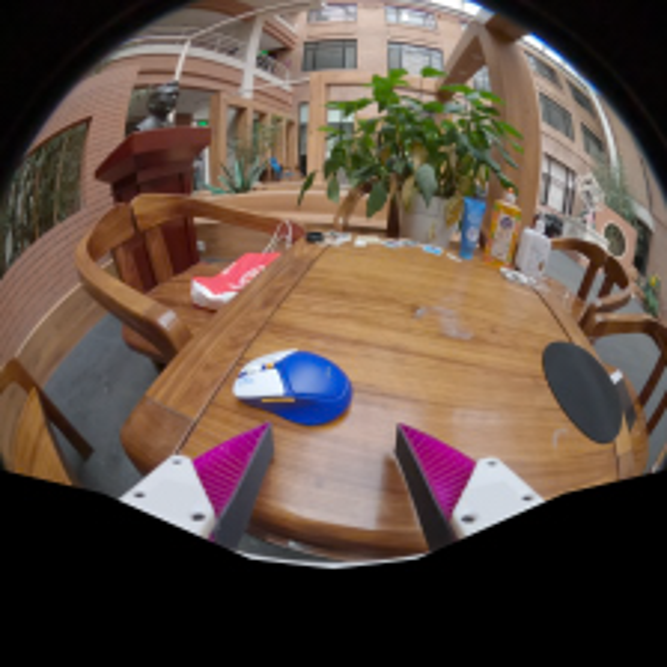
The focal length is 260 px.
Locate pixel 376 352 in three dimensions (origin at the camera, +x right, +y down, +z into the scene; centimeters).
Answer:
(4.8, 2.3, 29.3)

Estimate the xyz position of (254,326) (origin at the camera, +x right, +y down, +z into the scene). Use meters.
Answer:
(-0.101, -0.009, 0.323)

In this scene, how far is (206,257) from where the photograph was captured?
2.036m

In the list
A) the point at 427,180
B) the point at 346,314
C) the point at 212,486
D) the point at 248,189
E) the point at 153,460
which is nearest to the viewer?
the point at 212,486

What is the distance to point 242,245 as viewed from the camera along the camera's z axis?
1924mm

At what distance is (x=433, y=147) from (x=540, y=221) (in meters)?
0.595

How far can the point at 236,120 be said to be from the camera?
13.883 feet

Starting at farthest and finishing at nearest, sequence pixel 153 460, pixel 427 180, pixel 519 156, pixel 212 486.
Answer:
pixel 519 156 → pixel 427 180 → pixel 153 460 → pixel 212 486

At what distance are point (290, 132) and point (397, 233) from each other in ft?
20.985

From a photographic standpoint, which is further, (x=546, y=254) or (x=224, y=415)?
(x=546, y=254)

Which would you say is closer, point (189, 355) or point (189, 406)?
point (189, 406)

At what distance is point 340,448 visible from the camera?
0.650ft

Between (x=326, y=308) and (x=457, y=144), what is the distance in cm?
84.4

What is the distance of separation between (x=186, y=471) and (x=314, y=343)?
224 mm

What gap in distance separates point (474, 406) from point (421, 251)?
0.457m

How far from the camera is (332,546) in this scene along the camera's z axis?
14.4cm

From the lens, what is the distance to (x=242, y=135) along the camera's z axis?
4480mm

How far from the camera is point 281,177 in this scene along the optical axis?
5.478 meters

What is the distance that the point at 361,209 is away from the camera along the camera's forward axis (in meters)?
1.640

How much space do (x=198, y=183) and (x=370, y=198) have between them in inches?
227.76

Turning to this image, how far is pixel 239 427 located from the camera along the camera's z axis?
20.8 cm

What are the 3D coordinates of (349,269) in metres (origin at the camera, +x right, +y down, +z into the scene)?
(0.030, -0.118, 0.477)

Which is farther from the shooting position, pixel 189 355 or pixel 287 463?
pixel 189 355
